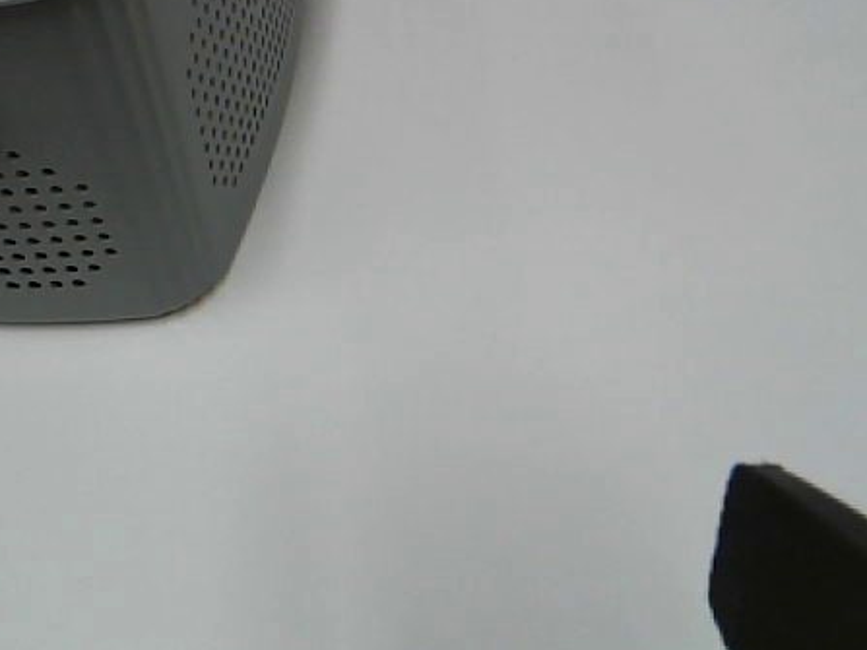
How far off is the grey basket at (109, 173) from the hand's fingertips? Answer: Close to 0.289 m.
